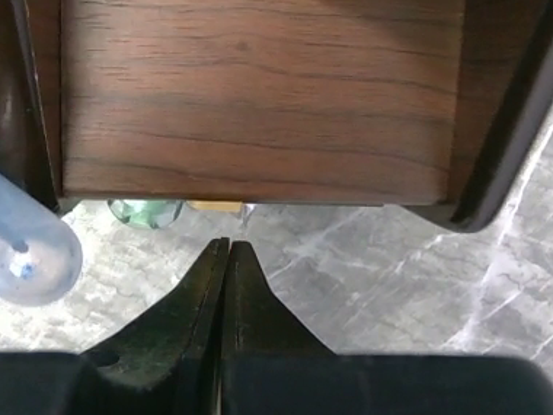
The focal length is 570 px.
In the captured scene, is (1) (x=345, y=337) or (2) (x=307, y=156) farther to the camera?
(1) (x=345, y=337)

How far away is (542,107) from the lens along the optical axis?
88mm

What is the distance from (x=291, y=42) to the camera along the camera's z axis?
0.309 ft

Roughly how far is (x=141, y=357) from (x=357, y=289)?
133mm

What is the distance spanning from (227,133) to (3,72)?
0.119 feet

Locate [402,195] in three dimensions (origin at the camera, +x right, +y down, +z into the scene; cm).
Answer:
(2.2, -0.2, 10.3)

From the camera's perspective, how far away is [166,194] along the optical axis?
97 mm

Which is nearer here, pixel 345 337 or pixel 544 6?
pixel 544 6

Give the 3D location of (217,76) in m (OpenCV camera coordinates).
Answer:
(-0.010, -0.022, 0.094)

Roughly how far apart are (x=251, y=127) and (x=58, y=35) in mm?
34

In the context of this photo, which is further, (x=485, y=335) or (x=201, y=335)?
(x=485, y=335)

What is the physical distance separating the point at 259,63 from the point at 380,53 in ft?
0.068

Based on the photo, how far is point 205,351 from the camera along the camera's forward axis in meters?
0.080

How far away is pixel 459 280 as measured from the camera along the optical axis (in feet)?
0.673

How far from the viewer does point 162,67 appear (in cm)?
9.2

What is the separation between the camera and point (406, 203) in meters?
0.105

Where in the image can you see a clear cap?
(6, 240)

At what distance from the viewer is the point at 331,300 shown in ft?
0.654
